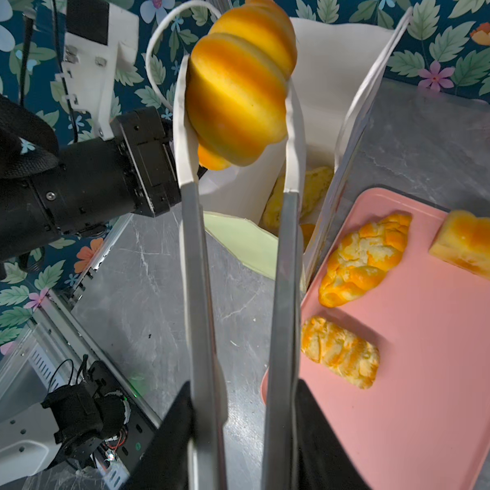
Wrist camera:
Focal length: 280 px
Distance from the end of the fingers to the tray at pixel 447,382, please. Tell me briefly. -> Looks like 40.9 cm.
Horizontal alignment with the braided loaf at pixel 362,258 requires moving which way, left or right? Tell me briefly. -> Easy: right.
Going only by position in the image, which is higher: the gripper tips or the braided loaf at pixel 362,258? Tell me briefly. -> The braided loaf at pixel 362,258 is higher in the image.
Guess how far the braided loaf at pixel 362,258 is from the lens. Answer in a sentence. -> That's 41.6 cm.
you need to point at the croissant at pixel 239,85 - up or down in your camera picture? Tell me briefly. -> Looks like up.
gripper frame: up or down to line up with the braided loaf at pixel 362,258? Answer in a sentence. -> Go down.
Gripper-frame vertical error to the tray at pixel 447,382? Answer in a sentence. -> Shift 24.1 cm down.
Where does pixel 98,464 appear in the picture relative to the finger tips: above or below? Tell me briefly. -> In the picture, pixel 98,464 is below the finger tips.
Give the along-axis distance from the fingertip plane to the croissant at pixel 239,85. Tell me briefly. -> About 7.0 cm, forward only.
